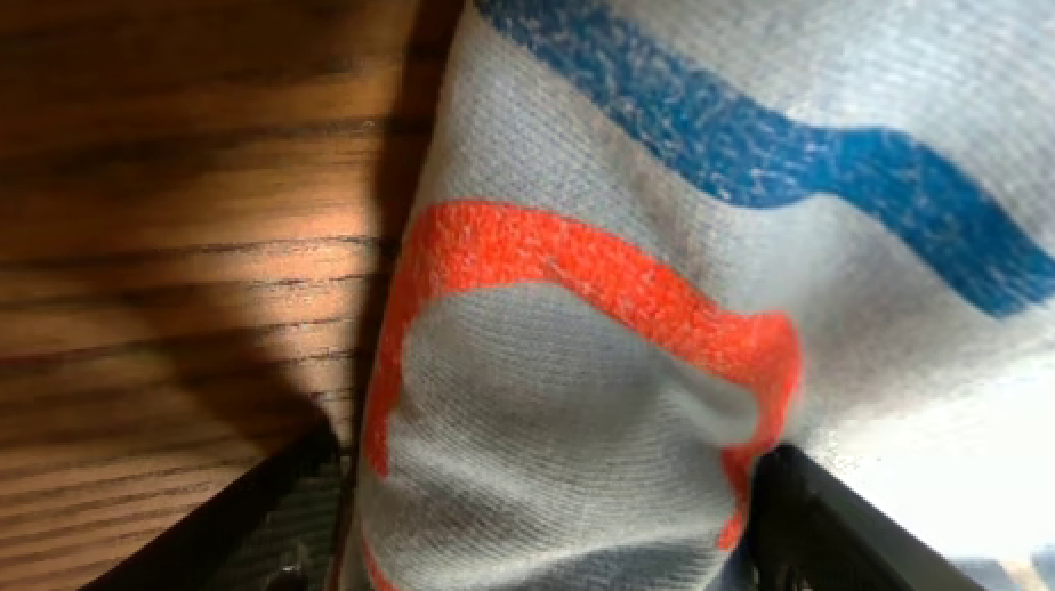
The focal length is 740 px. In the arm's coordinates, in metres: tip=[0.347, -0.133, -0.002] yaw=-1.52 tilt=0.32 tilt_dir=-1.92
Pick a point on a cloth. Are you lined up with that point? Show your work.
Cloth: at (729, 142)
Spot straight below the gripper: (540, 474)
Error right in the picture ≈ 0.016 m
Error up in the picture ≈ 0.050 m
Picture right, in the arm's axes = (cos(yaw), sin(yaw)) = (cos(-1.52), sin(-1.52)) = (0.051, -0.999)
Picture up, in the arm's axes = (-sin(yaw), cos(yaw)) = (0.999, 0.051)
Move = error right · picture right + error up · picture up = 0.016 · (0.051, -0.999) + 0.050 · (0.999, 0.051) = (0.051, -0.013) m
New position = tip + move = (0.347, -0.133) + (0.051, -0.013) = (0.398, -0.146) m
Distance to move = √(0.051² + (-0.013)²) = 0.053 m
Lined up (within 0.02 m)? 0.053 ≥ 0.02, so no
